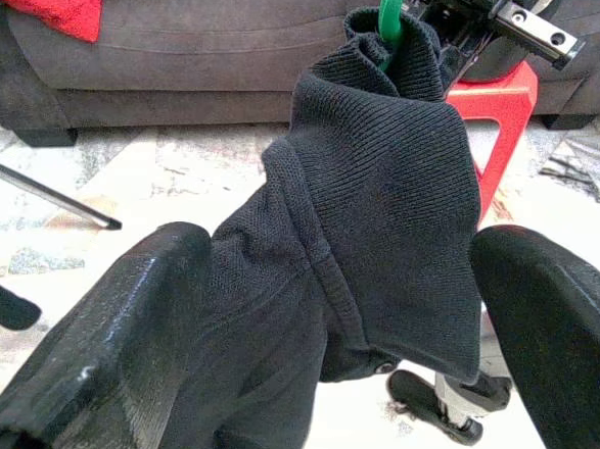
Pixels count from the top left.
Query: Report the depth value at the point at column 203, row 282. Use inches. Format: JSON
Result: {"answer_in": 4}
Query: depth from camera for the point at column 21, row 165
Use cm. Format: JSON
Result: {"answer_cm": 107}
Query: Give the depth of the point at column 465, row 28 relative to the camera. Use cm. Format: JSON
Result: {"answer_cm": 21}
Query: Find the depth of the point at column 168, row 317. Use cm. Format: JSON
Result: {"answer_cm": 7}
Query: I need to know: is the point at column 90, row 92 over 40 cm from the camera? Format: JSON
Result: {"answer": true}
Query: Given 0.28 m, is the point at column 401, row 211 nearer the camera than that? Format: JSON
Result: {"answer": true}
